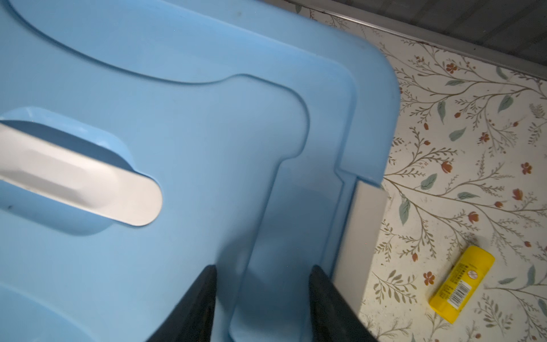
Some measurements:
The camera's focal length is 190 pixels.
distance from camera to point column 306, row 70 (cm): 10.7
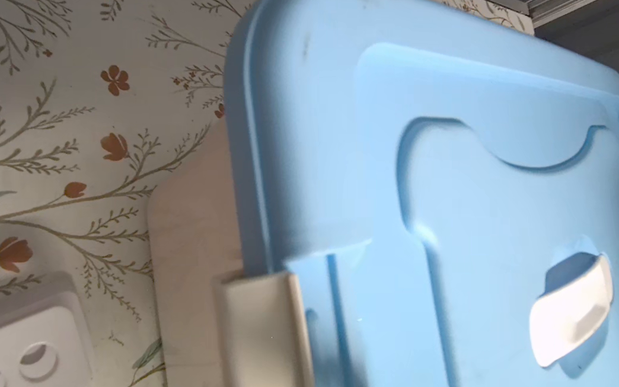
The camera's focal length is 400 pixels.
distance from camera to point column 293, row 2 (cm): 9.7
